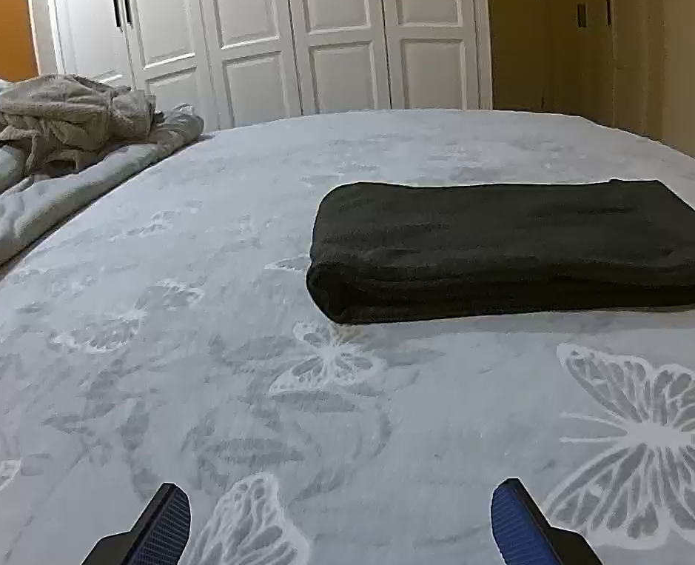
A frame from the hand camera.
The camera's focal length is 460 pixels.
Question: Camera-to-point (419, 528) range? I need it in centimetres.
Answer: About 14.3 cm.

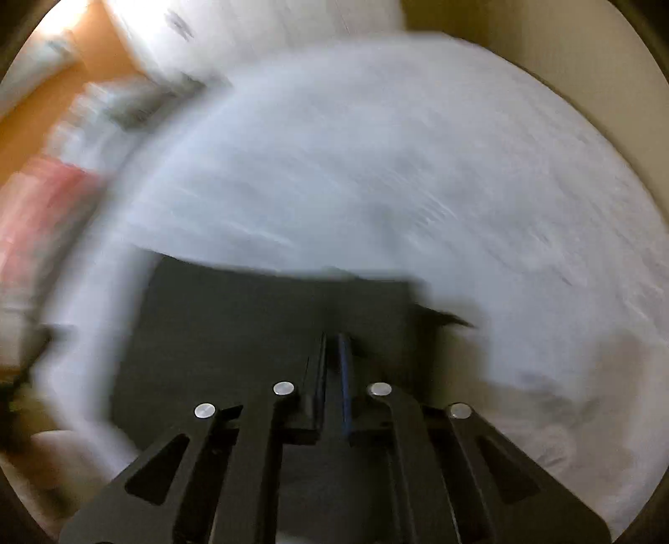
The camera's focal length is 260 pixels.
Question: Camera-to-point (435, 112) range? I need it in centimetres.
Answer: About 28.7 cm.

